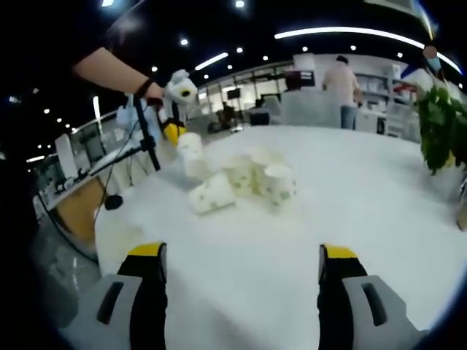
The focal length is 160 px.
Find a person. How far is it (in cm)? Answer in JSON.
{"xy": [341, 80], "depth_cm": 149.4}
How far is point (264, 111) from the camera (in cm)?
417.0
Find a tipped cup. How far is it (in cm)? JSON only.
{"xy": [211, 195], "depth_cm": 30.0}
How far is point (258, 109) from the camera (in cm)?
428.6
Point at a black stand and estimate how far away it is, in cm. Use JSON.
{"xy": [146, 138], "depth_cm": 66.4}
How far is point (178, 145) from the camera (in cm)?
32.9
